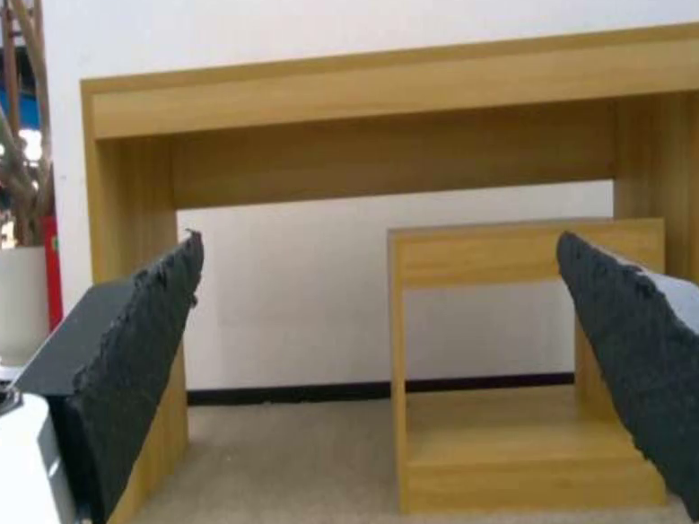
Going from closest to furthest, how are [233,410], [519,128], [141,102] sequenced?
[141,102]
[519,128]
[233,410]

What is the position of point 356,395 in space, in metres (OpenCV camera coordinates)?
(0.024, 0.347, 1.526)

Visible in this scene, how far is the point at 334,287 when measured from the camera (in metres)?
1.53

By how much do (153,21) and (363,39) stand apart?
0.72m

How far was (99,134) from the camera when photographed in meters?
0.91

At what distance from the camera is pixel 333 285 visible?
1.53 metres

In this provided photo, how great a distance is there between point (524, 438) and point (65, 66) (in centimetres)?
170.0

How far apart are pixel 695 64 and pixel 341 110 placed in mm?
696

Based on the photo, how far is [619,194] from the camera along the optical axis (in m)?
1.16

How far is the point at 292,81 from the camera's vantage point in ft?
2.93

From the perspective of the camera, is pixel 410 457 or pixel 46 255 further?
pixel 46 255

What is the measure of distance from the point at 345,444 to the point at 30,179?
1.67 metres

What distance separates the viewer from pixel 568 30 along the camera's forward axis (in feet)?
4.68

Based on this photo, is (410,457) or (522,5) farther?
(522,5)

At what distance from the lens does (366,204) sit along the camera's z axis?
151.7 centimetres

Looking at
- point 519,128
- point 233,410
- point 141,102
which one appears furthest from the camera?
point 233,410

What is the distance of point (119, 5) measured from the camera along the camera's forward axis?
1482 millimetres

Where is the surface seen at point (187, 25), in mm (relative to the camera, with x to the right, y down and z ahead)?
(-557, -608, 1476)

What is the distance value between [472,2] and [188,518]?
139.9 centimetres

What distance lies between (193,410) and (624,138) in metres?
1.47

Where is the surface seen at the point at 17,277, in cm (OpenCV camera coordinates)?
(-133.9, 4.7, 174.1)

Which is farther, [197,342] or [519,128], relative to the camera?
[197,342]

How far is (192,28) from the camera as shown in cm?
147.6
